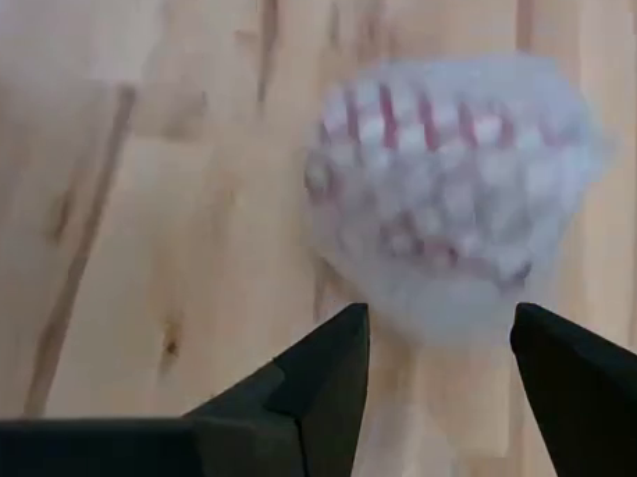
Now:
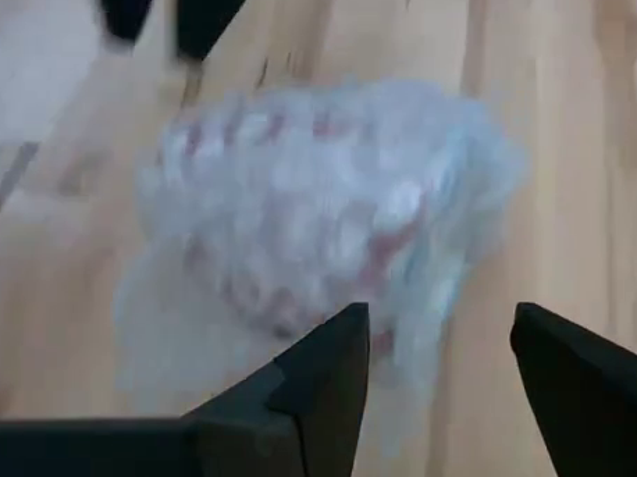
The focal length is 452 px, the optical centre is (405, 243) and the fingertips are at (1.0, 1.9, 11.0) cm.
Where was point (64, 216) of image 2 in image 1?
[180, 161]
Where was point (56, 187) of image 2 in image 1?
[163, 130]
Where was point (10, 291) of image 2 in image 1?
[156, 230]
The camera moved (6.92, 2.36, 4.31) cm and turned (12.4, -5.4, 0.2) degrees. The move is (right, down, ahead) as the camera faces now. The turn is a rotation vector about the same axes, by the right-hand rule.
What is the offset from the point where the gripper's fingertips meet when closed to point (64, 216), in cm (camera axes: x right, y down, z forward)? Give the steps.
In image 1: (180, 161)
Lens distortion: small
Without the rotation = (180, 161) rotated by (-12.4, 5.4, -0.2) degrees = (234, 262)
Parallax in x = 234 - 64 = 170 px
Pixels from centre = 234 - 405 = -171 px
Depth = (focal length * move right - pixels from centre * move ahead) / parallax = (452 * 6.92 - (-171) * 4.31) / 170 = (3127.84 - (-737.01)) / 170 = 3864.85 / 170 = 22.7 cm
Right of the camera ≈ -17.4 cm
Down from the camera ≈ -1.4 cm
Offset = (right, down, depth) - fingertips = (-17.4, -1.4, 22.7) - (1.0, 1.9, 11.0) = (-18.4, -3.3, 11.7) cm
Between the fingers? no
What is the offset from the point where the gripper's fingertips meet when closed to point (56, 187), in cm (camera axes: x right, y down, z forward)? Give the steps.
In image 1: (163, 130)
Lens distortion: small
Without the rotation = (163, 130) rotated by (-12.4, 5.4, -0.2) degrees = (221, 233)
Parallax in x = 221 - 56 = 165 px
Pixels from centre = 221 - 405 = -184 px
Depth = (focal length * move right - pixels from centre * move ahead) / parallax = (452 * 6.92 - (-184) * 4.31) / 165 = (3127.84 - (-793.04)) / 165 = 3920.88 / 165 = 23.8 cm
Right of the camera ≈ -18.7 cm
Down from the camera ≈ -3.0 cm
Offset = (right, down, depth) - fingertips = (-18.7, -3.0, 23.8) - (1.0, 1.9, 11.0) = (-19.7, -4.9, 12.8) cm
Between the fingers? no
